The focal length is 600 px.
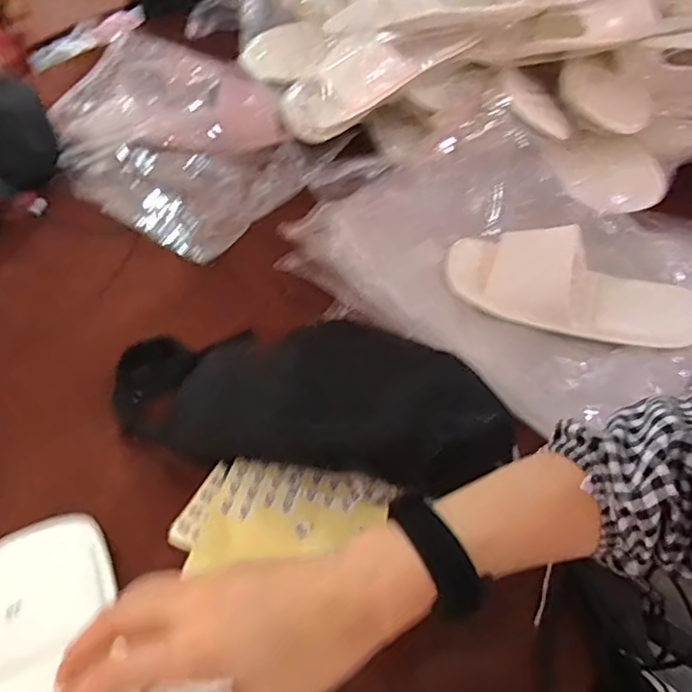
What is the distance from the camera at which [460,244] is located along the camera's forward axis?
1.959 ft

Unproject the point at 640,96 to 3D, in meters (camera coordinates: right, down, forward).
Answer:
(0.324, -0.274, 0.639)

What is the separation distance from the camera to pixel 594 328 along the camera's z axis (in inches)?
21.38

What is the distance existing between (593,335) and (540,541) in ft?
0.91

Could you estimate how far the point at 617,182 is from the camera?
60.6 cm

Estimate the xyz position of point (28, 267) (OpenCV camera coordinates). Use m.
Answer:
(-0.325, -0.080, 0.625)

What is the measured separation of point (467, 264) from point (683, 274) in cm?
20.4

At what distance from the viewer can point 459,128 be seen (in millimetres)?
650

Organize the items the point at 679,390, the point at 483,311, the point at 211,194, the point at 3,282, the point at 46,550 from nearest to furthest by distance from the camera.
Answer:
the point at 46,550, the point at 679,390, the point at 483,311, the point at 3,282, the point at 211,194

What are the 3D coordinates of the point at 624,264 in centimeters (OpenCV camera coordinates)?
(27.7, -8.2, 58.0)

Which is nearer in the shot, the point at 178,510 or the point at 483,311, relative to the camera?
the point at 178,510

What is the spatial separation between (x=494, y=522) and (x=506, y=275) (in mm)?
296

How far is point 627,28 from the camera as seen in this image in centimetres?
62.8

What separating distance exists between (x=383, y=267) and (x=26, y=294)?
0.36m

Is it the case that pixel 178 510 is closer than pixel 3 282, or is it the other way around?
pixel 178 510

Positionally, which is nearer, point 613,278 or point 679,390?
point 679,390

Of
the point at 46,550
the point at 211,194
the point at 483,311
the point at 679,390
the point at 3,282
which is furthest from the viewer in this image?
the point at 211,194

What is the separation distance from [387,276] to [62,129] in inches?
19.70

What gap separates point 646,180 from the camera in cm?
61.5

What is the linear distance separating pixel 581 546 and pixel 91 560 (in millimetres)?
324

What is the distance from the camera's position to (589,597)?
43.4 centimetres

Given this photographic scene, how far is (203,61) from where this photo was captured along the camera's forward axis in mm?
781

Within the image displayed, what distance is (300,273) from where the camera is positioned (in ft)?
1.94
